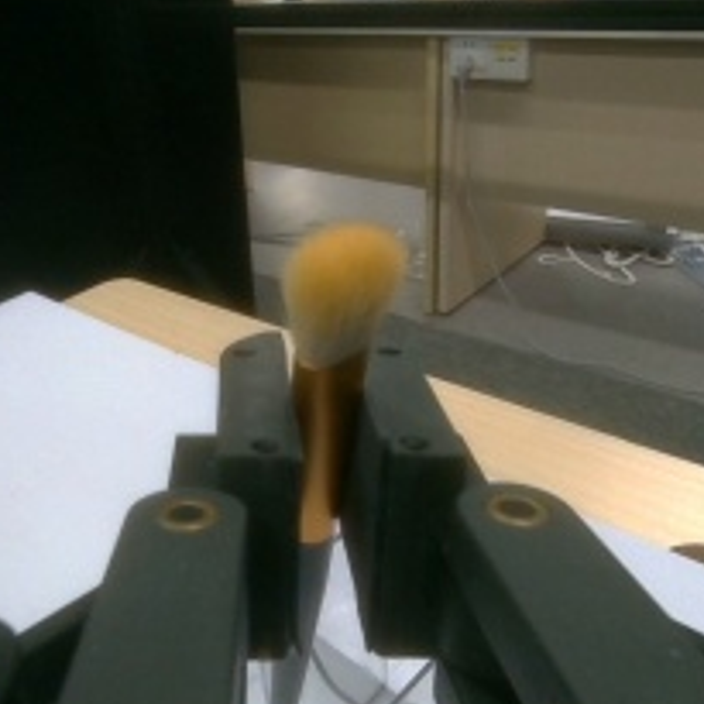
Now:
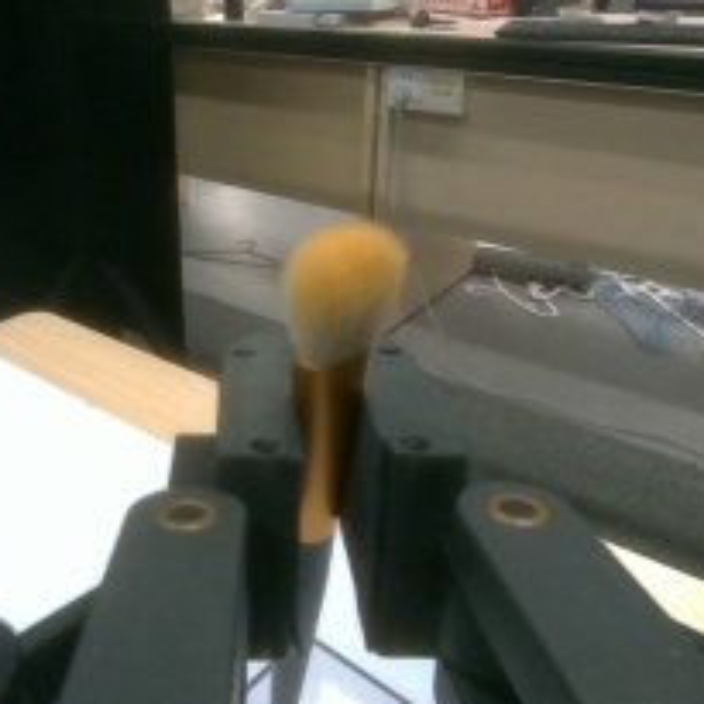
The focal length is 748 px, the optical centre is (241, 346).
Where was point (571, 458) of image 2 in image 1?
[653, 423]
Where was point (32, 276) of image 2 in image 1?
[112, 252]
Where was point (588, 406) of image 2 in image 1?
[670, 372]
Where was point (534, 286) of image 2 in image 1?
[609, 254]
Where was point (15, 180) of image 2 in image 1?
[91, 167]
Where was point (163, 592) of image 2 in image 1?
on the gripper
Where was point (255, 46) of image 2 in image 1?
[316, 25]
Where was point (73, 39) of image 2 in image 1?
[140, 29]
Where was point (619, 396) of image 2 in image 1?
[703, 361]
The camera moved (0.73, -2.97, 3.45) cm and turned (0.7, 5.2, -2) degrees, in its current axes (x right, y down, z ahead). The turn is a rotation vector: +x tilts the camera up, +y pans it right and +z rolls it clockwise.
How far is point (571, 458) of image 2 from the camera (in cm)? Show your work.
In image 1: (653, 423)
Lens distortion: small
Without the rotation = (653, 423) rotated by (-0.7, -5.2, 2) degrees = (566, 441)
Disparity in y = 441 - 458 = -17 px
Pixels from centre = 441 - 346 = 95 px
Depth = (focal length * move down - pixels from centre * move ahead) / disparity = (748 * (-2.97) - 95 * 3.45) / (-17) = (-2221.56 - 327.75) / (-17) = -2549.31 / (-17) = 150.0 cm
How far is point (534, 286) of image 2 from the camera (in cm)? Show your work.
In image 1: (609, 254)
Lens distortion: small
Without the rotation = (609, 254) rotated by (-0.7, -5.2, 2) degrees = (530, 278)
Disparity in y = 278 - 286 = -8 px, too small to triangulate
Depth by eye: about 214.9 cm
